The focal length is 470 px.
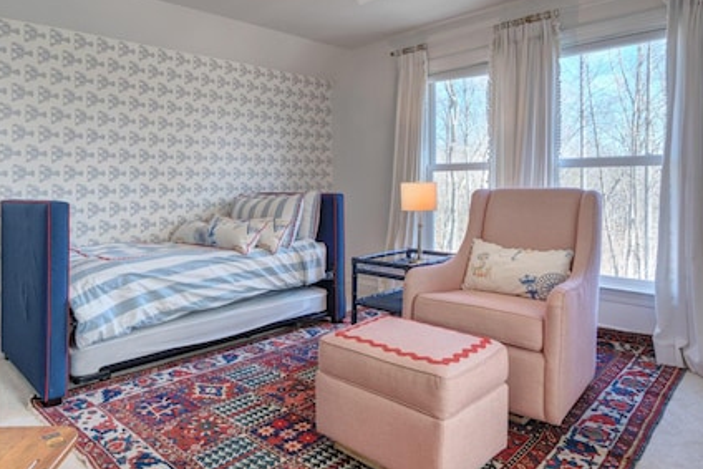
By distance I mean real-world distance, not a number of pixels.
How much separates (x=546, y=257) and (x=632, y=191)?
1252 mm

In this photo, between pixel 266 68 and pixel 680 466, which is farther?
pixel 266 68

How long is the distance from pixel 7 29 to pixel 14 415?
233 cm

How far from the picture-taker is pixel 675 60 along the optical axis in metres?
2.99

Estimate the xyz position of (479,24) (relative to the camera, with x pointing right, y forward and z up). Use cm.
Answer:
(104, 383, 174)

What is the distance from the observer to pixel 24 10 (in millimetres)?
2692

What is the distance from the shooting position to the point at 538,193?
2860 mm

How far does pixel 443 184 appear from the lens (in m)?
4.32

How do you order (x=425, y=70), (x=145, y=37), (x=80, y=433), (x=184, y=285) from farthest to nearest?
(x=425, y=70) > (x=145, y=37) > (x=184, y=285) > (x=80, y=433)

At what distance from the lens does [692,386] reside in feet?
9.13

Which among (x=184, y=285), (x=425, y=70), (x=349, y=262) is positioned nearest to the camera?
(x=184, y=285)

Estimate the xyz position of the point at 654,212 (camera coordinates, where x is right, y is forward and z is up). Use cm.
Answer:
(195, 332, 16)

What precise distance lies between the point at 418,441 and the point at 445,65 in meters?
3.31

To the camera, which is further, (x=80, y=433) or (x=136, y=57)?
(x=136, y=57)

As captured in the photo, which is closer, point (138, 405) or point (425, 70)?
point (138, 405)

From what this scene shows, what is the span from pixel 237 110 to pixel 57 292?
246cm

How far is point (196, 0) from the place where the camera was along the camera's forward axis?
10.6 feet

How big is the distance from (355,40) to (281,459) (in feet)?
12.5

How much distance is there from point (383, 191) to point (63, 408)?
3.27 meters

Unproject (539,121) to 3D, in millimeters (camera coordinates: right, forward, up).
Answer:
(1346, 3522, 837)

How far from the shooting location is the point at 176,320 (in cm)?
274

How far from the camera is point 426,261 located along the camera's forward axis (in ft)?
11.4

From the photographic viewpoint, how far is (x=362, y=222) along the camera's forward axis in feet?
16.1
